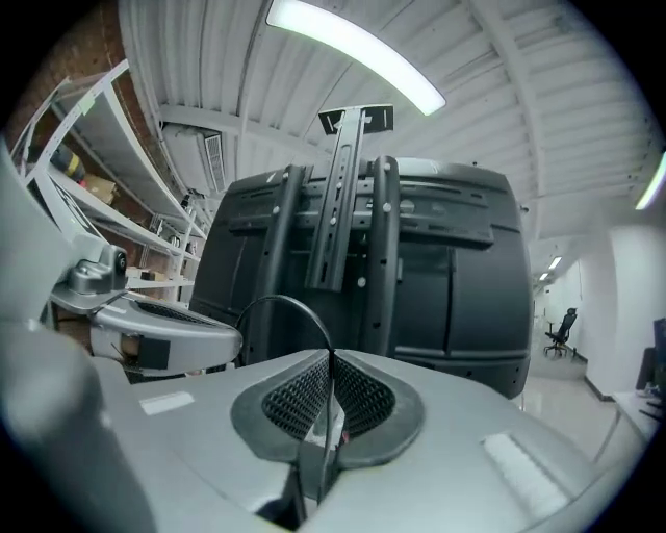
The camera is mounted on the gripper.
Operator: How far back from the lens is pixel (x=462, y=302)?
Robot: 292 millimetres
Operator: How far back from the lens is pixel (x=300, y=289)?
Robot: 356 millimetres
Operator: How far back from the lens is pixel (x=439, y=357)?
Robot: 270 millimetres
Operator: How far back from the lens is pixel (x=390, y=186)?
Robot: 255 millimetres
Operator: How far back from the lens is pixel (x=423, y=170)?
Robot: 399 millimetres
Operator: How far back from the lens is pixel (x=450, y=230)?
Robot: 259 millimetres
